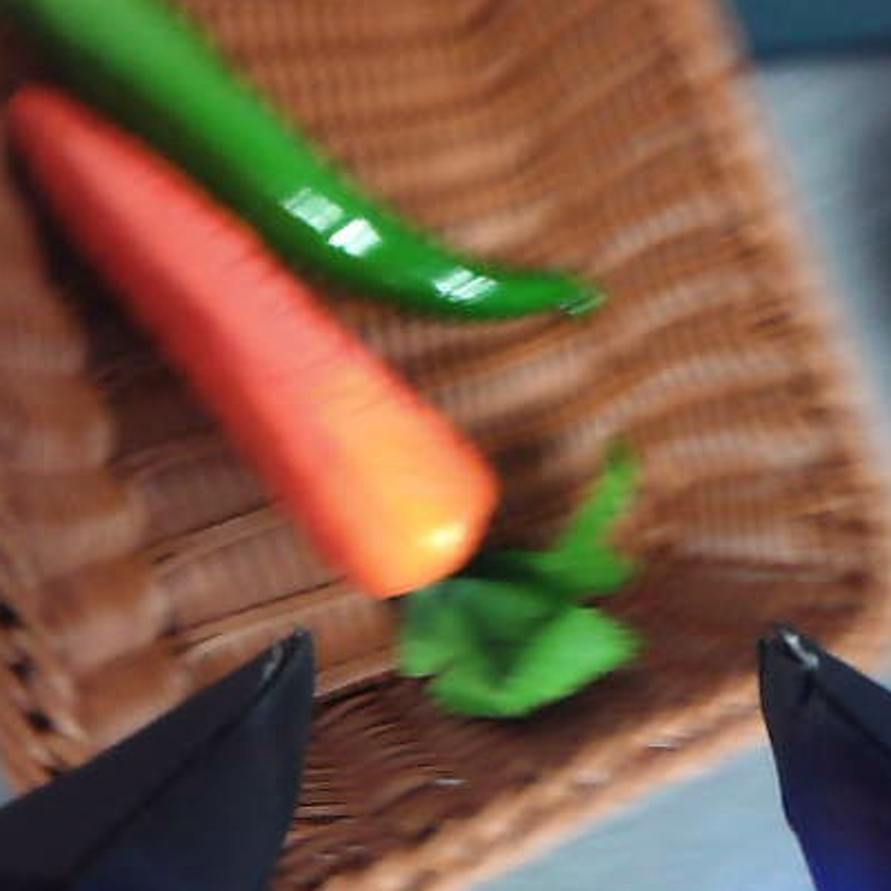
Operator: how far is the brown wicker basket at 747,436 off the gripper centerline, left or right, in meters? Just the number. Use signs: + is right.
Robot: 0.053
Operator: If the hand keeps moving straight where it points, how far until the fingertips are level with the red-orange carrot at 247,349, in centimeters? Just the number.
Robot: 9.8
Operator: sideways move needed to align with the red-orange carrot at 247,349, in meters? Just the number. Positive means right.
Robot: -0.063
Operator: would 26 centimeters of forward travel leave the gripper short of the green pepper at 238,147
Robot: Nope
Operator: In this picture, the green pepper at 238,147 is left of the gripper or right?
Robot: left
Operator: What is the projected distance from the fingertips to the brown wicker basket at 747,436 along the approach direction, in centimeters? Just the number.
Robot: 12.9
